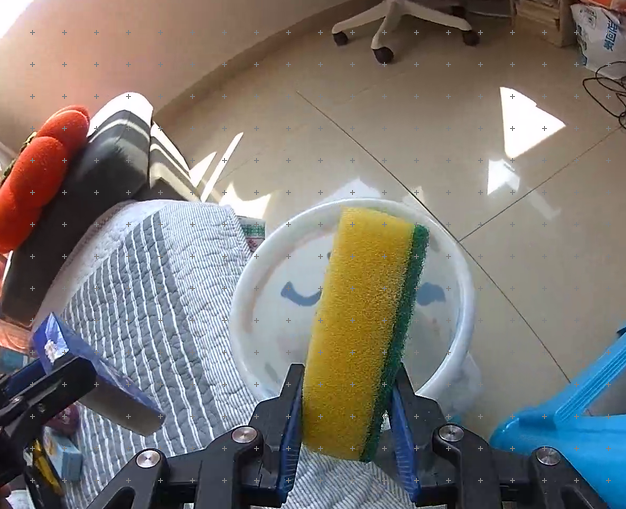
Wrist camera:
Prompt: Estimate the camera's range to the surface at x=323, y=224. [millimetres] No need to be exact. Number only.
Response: 293

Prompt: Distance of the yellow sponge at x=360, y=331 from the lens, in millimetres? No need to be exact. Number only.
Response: 102

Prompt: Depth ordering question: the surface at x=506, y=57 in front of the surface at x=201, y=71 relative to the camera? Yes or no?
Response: Yes.

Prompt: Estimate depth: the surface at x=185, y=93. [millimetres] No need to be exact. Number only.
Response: 1387

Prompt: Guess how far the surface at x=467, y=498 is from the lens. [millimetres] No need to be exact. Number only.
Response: 48

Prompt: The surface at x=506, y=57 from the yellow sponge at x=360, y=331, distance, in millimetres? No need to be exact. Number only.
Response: 1124

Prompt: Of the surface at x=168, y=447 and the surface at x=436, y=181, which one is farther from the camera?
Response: surface at x=436, y=181

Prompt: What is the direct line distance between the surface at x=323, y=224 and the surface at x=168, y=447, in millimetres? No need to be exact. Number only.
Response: 276

